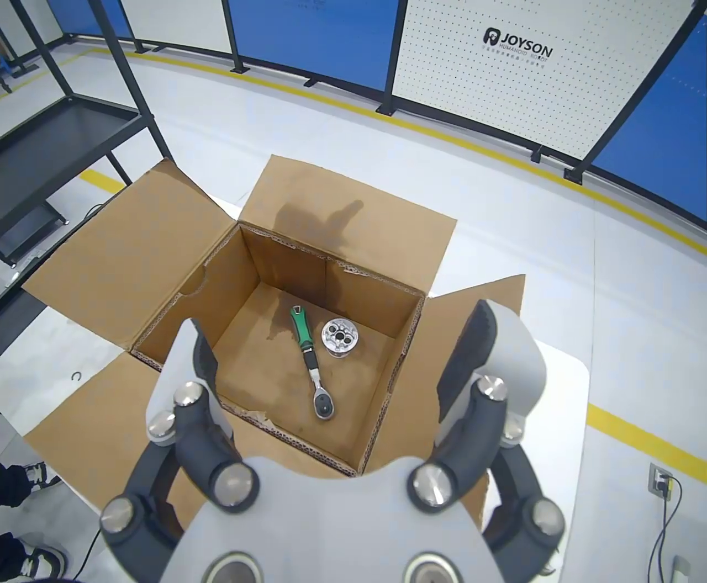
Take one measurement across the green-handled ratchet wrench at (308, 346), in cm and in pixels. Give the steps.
True size ≈ 19.2 cm
Edges: (298, 305), (327, 419)
Apparent size = √((327 − 298)² + (419 − 305)²) = 118 px
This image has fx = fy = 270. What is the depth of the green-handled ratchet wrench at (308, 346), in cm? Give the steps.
Depth = focal length × true size ÷ apparent size = 270 × 19.2 ÷ 118 = 43.9 cm
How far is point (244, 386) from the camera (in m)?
0.430
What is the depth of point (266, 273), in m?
0.492
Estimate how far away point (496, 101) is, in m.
1.702
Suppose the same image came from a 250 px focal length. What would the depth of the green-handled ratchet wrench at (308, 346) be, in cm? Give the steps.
Depth = focal length × true size ÷ apparent size = 250 × 19.2 ÷ 118 = 40.7 cm
